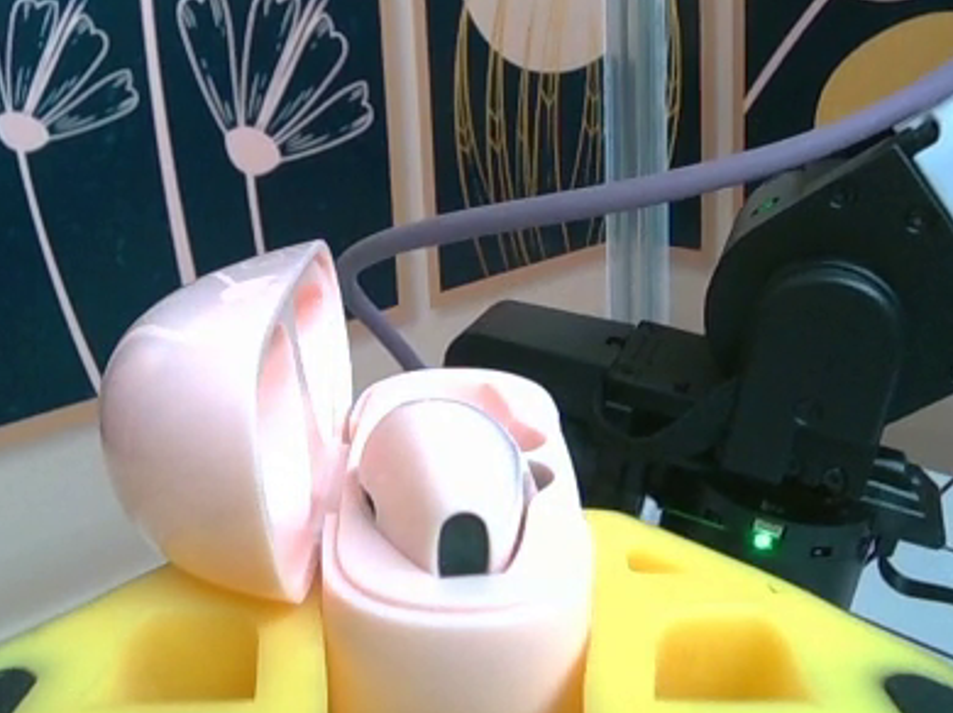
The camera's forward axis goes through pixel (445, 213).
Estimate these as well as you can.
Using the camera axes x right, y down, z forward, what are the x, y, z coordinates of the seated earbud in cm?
(0.0, 1.9, 6.8)
